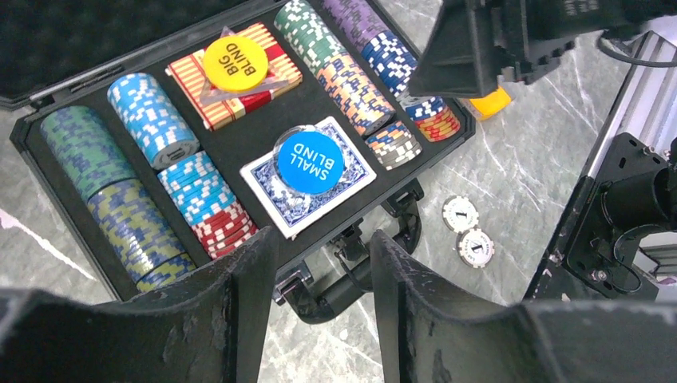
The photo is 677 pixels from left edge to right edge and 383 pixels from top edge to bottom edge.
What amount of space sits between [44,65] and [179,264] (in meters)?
0.19

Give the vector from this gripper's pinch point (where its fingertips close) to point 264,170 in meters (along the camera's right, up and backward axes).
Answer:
(-0.051, 0.036, -0.121)

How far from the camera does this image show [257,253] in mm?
111

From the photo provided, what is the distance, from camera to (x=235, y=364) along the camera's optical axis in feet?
0.29

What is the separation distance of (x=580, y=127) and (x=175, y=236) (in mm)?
462

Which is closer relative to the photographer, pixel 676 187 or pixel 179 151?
pixel 179 151

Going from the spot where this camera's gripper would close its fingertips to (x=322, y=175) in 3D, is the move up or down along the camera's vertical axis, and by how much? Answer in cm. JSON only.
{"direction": "up", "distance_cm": 3.1}

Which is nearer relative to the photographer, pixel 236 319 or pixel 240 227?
pixel 236 319

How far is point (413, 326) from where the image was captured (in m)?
0.07

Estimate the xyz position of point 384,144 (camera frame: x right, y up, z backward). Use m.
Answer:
(0.039, 0.042, -0.289)

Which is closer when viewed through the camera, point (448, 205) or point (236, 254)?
point (236, 254)

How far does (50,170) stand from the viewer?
24.8 cm

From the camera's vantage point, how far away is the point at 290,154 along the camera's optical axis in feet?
0.85

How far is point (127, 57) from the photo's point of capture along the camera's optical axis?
0.28 m

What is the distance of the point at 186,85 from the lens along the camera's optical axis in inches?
10.81

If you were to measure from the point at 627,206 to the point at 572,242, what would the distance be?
0.209ft

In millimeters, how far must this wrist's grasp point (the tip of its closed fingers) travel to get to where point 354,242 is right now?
149

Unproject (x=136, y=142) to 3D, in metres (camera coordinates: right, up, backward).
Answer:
(-0.153, 0.039, -0.260)

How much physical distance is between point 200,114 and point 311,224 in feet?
0.41

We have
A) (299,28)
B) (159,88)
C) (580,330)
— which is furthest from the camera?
(299,28)

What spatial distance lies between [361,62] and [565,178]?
10.73 inches

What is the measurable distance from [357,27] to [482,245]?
24.5cm

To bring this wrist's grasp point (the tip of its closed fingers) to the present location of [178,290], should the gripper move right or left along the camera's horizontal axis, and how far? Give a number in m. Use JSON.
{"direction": "left", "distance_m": 0.031}

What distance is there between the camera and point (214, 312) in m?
0.07

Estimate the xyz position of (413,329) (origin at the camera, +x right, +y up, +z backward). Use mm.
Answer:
(15, -26, -67)

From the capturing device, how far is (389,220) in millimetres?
337

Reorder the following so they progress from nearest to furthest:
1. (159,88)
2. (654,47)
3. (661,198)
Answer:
(159,88), (661,198), (654,47)
